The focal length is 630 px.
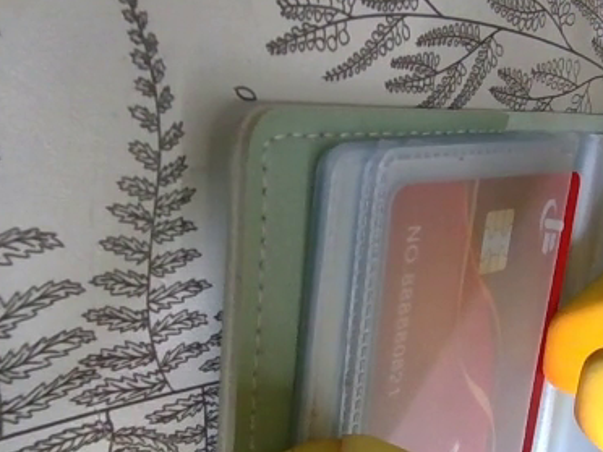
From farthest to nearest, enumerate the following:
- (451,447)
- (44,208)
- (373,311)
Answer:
(451,447) > (373,311) > (44,208)

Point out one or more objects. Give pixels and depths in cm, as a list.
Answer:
- red card [472,319]: 10.7 cm

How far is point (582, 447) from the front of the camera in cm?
15.3

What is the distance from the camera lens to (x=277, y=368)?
0.282 feet

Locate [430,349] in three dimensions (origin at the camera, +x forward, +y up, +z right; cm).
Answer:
(10.1, -2.0, 2.1)

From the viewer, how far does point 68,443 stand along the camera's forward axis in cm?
7.6

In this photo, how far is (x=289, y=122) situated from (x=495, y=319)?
0.057 metres

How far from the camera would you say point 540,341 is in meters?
0.124

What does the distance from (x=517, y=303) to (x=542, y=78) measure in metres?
0.044

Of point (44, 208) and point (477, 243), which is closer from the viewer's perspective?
point (44, 208)

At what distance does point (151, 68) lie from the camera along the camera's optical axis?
0.237 ft

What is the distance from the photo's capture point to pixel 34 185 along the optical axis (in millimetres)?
67

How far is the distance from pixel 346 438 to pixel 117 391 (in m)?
0.032

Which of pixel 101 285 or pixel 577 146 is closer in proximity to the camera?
pixel 101 285

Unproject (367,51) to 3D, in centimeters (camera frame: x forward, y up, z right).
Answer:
(9.2, 2.5, 1.0)

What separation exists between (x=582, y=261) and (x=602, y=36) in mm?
49

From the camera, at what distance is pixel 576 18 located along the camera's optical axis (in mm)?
125

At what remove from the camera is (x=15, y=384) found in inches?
2.76
